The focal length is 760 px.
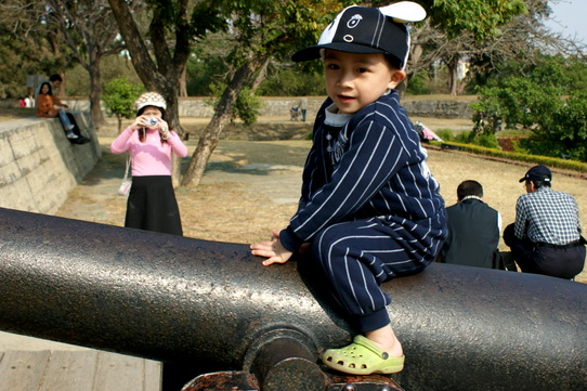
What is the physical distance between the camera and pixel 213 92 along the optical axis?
23713 millimetres

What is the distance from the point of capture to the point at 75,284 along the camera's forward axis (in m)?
1.84

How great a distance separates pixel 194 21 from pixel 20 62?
27401 millimetres

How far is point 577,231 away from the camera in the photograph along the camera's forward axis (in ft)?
16.7

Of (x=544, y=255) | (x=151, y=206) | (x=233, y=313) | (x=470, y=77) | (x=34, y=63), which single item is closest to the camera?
(x=233, y=313)

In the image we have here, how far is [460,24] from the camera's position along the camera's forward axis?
38.3 ft

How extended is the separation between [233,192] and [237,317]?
432 inches

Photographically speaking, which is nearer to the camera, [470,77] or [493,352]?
[493,352]

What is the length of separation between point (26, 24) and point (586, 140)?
68.0 ft

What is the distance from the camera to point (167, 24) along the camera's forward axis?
40.5 feet

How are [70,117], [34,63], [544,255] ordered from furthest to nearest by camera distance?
[34,63] → [70,117] → [544,255]

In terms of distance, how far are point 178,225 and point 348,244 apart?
15.7 ft

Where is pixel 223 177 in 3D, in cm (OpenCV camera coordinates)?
(-138, -36, 1495)

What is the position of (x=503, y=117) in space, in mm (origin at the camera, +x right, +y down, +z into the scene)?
(6435, -2395, 23088)

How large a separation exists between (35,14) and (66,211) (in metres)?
20.0

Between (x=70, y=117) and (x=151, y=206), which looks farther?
(x=70, y=117)

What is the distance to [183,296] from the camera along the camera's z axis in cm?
183

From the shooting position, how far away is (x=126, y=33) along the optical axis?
40.0 ft

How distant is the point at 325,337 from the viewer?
1840 mm

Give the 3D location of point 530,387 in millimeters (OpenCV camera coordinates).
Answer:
(588, 476, 1870)

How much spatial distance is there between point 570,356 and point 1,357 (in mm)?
3084

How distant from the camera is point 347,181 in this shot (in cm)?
181

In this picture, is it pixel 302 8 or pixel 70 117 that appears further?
pixel 70 117
